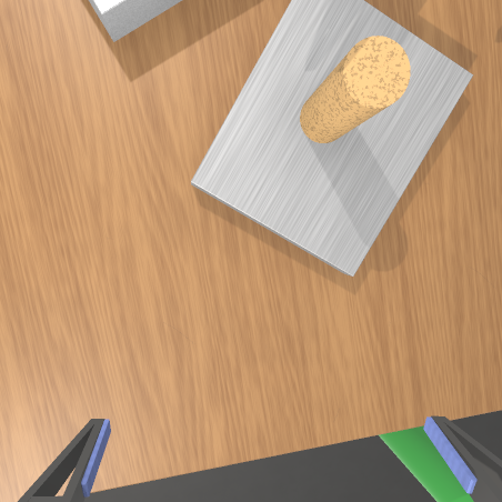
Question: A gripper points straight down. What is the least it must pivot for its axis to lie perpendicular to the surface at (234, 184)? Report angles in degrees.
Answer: around 0°

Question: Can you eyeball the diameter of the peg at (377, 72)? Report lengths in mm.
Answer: around 28 mm

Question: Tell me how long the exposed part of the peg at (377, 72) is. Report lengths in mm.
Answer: around 62 mm

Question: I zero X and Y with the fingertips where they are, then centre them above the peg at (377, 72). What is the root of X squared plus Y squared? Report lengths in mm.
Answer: around 128 mm

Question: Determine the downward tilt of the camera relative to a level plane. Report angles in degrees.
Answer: around 81°

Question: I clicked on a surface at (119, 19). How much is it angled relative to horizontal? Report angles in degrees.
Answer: around 90°

